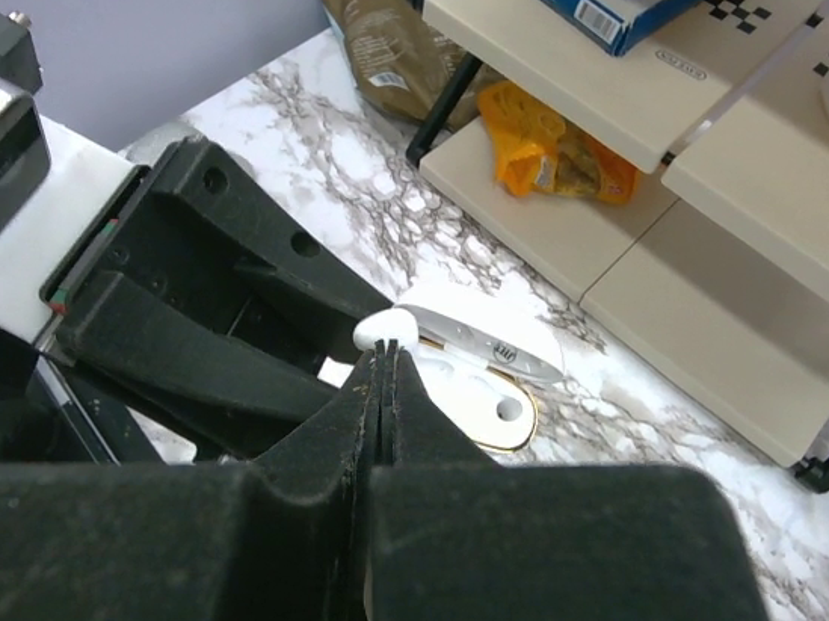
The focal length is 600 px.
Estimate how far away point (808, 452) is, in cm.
53.2
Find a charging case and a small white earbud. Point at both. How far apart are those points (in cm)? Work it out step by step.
Charging case: pixel (479, 346), depth ≈ 17.4 cm
Small white earbud: pixel (396, 324), depth ≈ 16.7 cm
Offset across the image ≈ 2.5 cm
Depth offset = 17.4 - 16.7 = 0.7 cm
Straight-line distance = √(offset across the image² + depth offset²) = √(2.5² + 0.7²) = 2.6 cm
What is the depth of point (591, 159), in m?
0.603
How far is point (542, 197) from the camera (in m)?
0.635
